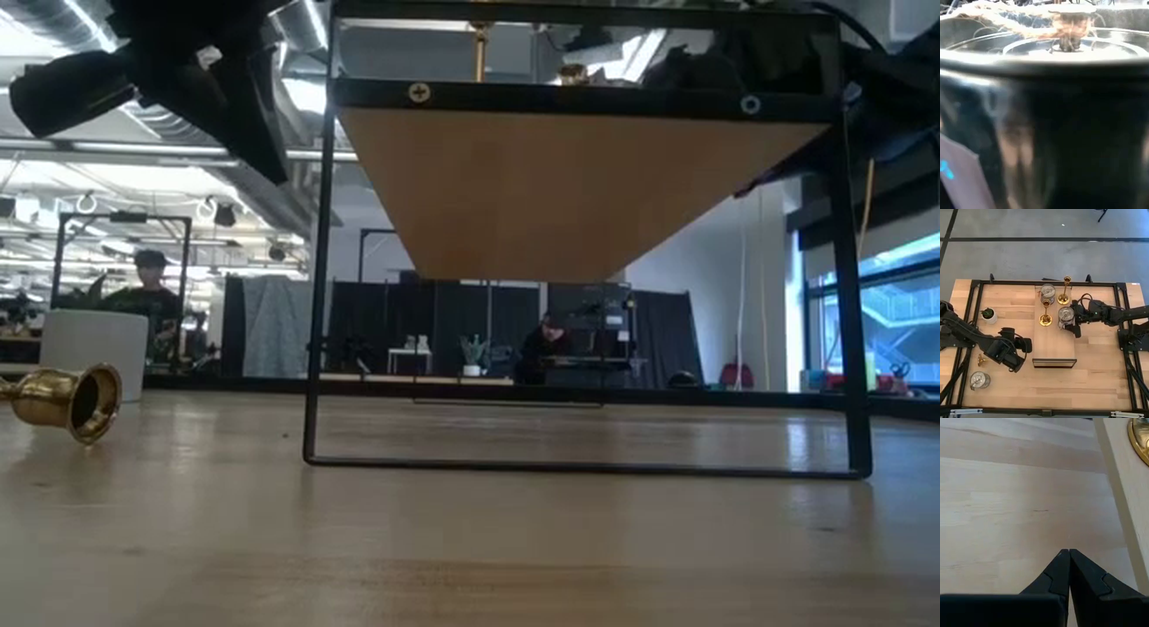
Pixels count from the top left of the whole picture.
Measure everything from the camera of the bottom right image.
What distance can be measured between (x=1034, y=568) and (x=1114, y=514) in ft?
0.59

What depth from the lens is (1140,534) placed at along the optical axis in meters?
0.13

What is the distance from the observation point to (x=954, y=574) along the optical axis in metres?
0.21

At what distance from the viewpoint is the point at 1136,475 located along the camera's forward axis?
0.15 m

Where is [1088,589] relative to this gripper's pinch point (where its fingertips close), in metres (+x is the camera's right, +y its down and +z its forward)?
(0.002, 0.004, -0.042)

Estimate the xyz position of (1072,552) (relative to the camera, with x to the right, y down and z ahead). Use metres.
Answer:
(0.015, 0.016, 0.098)

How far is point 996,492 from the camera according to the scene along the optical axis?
26.0 centimetres

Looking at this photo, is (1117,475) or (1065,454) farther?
(1065,454)

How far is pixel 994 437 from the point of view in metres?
0.29

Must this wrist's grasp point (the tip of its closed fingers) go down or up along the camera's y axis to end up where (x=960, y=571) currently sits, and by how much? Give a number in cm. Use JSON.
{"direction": "down", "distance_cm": 3.5}

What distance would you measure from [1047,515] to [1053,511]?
1.1 centimetres

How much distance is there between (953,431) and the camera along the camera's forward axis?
0.867 ft

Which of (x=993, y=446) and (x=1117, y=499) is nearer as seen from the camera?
(x=1117, y=499)

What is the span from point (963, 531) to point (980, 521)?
0.02 metres

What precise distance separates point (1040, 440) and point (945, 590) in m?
0.26

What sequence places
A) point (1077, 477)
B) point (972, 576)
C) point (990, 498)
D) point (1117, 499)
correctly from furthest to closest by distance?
point (1077, 477) > point (990, 498) > point (972, 576) > point (1117, 499)

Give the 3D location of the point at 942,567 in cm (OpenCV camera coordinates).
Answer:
(-11.3, 5.0, 20.9)

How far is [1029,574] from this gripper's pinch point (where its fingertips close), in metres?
0.14

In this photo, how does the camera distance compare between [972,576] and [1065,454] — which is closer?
[972,576]

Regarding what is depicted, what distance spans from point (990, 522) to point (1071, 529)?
12.0 cm

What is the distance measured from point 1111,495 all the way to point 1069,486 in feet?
0.29

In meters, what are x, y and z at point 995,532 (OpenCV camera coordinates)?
(-0.062, 0.013, 0.243)

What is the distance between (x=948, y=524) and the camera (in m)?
0.23

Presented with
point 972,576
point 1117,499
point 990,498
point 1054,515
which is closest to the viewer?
point 1117,499

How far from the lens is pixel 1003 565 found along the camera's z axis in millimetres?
234

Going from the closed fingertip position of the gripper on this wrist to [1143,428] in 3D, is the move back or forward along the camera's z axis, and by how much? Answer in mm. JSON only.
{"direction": "forward", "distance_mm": 51}

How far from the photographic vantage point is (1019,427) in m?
0.31
